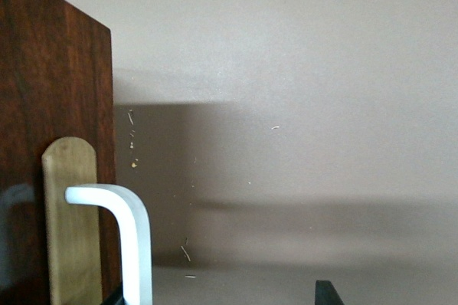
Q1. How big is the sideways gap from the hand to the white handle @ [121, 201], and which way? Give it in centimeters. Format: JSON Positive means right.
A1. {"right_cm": -4.2}

